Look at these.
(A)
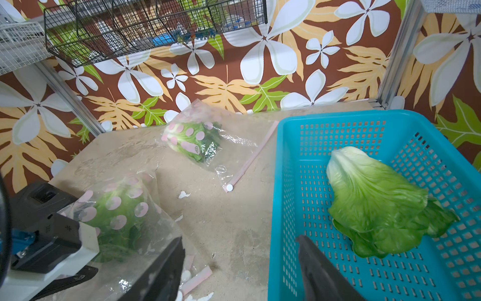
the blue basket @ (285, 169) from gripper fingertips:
23.5 cm
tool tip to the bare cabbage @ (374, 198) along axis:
12.7 cm
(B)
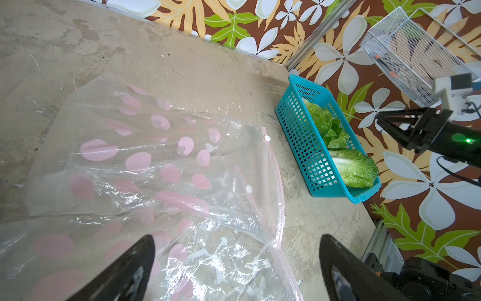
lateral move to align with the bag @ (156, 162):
13.5 cm left
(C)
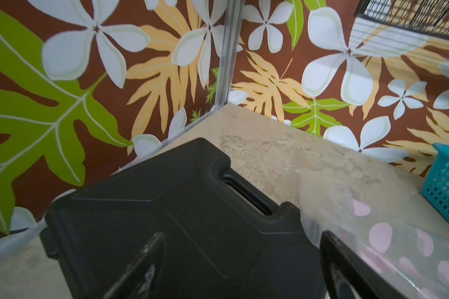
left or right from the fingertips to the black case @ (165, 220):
Left
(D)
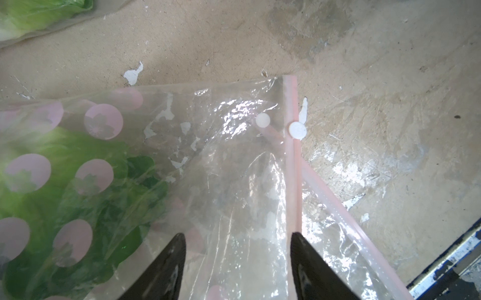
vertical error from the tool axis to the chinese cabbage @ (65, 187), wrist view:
1.1 cm up
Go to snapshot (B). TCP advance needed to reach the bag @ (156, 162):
17.1 cm
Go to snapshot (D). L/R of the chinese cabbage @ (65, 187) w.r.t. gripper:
Left
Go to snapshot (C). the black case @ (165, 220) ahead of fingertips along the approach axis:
5.0 cm
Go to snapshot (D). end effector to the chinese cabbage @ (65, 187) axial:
3.3 cm
